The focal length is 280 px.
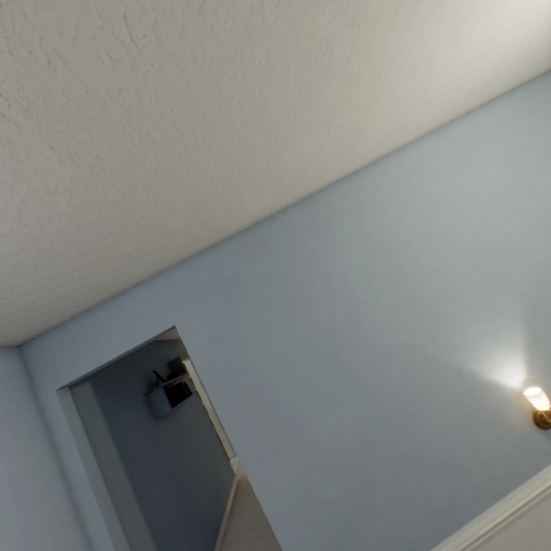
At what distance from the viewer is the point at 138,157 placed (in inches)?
40.4

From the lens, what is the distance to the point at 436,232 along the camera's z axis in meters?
2.15

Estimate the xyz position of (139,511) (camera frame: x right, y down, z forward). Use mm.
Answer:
(-1088, 1897, 2211)

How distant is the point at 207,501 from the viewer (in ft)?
10.6

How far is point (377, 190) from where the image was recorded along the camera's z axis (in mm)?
2221

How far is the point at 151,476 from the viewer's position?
2.55 metres

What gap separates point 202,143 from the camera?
3.70 ft

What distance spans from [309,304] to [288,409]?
2.41ft

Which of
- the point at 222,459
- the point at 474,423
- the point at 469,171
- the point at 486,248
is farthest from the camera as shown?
the point at 222,459

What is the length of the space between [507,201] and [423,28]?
5.44 feet

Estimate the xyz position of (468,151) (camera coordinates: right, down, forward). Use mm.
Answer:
(1614, -1039, 2301)

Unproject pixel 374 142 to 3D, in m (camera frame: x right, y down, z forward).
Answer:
(0.70, -0.94, 1.95)

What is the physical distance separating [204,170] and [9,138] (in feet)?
2.21

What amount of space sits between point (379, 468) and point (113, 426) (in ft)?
7.20

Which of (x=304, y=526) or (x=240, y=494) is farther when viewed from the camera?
(x=240, y=494)

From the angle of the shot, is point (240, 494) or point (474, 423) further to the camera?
point (240, 494)

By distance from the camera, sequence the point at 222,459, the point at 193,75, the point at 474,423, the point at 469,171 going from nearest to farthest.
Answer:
the point at 193,75 → the point at 474,423 → the point at 469,171 → the point at 222,459

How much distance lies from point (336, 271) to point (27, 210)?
1745mm

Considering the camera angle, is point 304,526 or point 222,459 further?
point 222,459

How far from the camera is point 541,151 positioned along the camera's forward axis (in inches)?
90.7

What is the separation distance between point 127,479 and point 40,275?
1.91 meters

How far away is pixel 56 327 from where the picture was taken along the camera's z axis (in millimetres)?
1985

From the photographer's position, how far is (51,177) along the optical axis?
920 mm
